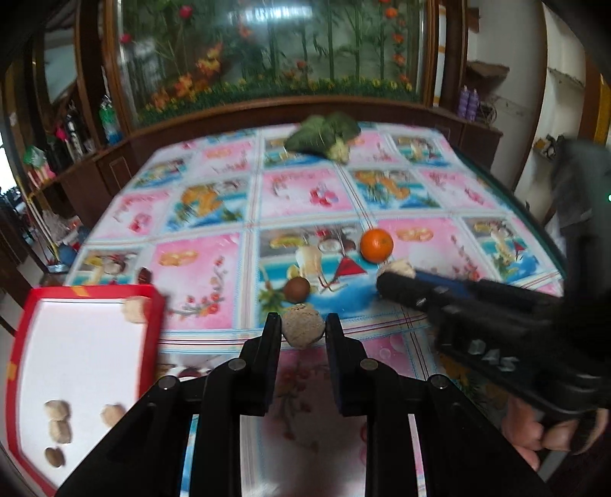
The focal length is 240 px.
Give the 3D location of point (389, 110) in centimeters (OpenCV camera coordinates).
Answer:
(49.1, -84.0, 107.4)

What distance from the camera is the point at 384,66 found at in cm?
96.2

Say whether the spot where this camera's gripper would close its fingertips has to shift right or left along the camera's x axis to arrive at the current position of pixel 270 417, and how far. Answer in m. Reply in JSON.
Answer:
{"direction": "left", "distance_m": 0.024}

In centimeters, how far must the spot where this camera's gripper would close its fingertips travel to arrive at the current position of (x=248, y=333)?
8.4

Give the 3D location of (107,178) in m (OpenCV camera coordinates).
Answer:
(-1.161, -0.478, 0.980)

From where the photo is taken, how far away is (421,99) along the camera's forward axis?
1.049 m

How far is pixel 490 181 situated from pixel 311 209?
442 millimetres

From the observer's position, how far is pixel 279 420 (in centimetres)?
14.3

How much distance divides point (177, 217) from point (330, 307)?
0.845 feet

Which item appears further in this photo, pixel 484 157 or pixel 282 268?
pixel 484 157

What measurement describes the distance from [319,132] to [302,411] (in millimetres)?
419

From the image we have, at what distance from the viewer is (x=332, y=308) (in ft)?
0.682

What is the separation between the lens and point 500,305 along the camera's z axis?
0.363ft

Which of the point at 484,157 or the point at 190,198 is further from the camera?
the point at 484,157

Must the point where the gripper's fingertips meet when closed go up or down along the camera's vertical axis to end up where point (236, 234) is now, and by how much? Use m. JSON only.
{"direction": "up", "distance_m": 0.064}

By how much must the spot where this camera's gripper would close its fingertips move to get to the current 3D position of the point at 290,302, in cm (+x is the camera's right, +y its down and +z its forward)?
(-1.1, 0.5, 8.3)

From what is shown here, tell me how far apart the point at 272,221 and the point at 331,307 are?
140 millimetres

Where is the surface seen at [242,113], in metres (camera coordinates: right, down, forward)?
(-0.311, -0.752, 1.022)

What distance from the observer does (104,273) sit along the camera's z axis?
0.780 feet

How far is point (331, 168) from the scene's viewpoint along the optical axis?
1.284 feet

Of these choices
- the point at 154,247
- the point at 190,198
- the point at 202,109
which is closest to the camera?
the point at 154,247

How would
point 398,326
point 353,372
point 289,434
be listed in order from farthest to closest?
point 398,326 > point 289,434 > point 353,372

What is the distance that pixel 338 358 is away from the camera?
8.5cm

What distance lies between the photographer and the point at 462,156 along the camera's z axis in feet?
1.539

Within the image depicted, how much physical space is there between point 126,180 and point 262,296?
1452 millimetres

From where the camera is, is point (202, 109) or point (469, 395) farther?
point (202, 109)

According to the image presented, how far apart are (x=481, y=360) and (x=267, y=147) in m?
0.498
